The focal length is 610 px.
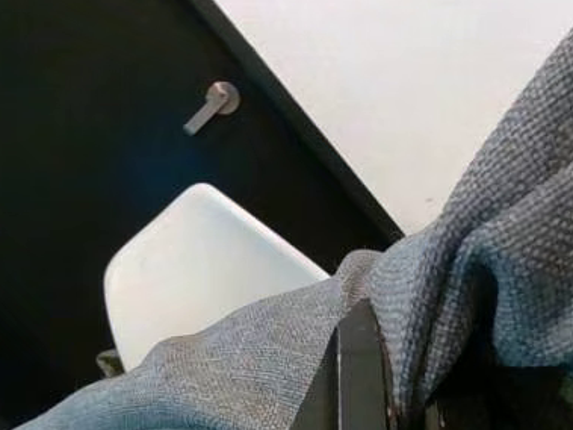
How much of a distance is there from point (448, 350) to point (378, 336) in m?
0.012

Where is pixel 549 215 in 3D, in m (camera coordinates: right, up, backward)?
(0.031, 0.000, -0.068)

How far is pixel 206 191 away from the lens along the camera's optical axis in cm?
92.2

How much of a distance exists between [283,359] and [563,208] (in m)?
0.070

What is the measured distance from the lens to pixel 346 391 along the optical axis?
0.079m

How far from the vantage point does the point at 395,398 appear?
0.260ft

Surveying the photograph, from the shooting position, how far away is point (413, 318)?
0.079 m

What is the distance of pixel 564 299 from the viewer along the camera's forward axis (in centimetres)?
7.1

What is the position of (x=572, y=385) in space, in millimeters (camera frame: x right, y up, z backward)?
(40, -24, -82)

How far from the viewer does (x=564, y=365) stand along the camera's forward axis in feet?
0.267

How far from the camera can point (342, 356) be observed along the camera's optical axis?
0.084 meters

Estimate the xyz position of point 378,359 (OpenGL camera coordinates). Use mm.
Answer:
(13, -20, -82)

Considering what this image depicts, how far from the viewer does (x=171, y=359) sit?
0.464ft

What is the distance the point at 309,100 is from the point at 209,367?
100.3 centimetres

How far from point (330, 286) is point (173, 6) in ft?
3.323

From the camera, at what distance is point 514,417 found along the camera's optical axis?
0.076 metres
